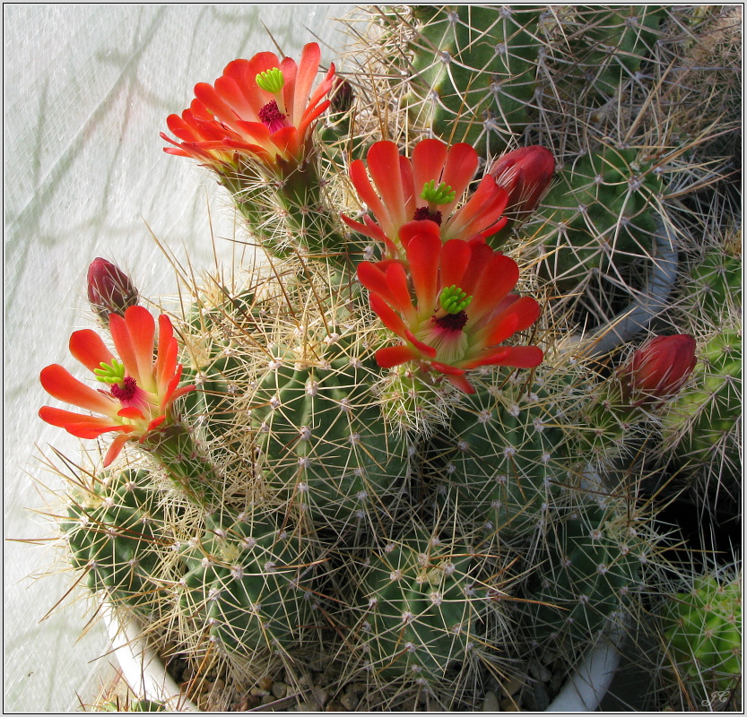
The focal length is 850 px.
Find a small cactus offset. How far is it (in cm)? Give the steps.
Pixel: (704, 643)
Opposite edges: (704, 576), (706, 709)
Size in pixels = √((706 − 704)² + (709 − 576)²) = 133 px
Physical size ≈ 4.4 cm
Depth = focal length × physical size / size in pixels = 850 × 4.4 / 133 = 28.1 cm
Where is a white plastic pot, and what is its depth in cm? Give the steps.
Pixel: (169, 693)
Opposite edges: (122, 664), (610, 678)
Size in pixels = √((610 − 122)² + (678 − 664)²) = 488 px
Physical size ≈ 16.1 cm
Depth = focal length × physical size / size in pixels = 850 × 16.1 / 488 = 28.0 cm
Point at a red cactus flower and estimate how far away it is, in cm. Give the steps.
Pixel: (451, 306)
Opposite edges: (363, 262), (541, 351)
Size in pixels = √((541 − 363)² + (351 − 262)²) = 199 px
Physical size ≈ 5.1 cm
Depth = focal length × physical size / size in pixels = 850 × 5.1 / 199 = 21.8 cm
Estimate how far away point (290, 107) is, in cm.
25.7
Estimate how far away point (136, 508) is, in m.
0.285
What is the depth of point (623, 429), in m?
0.283
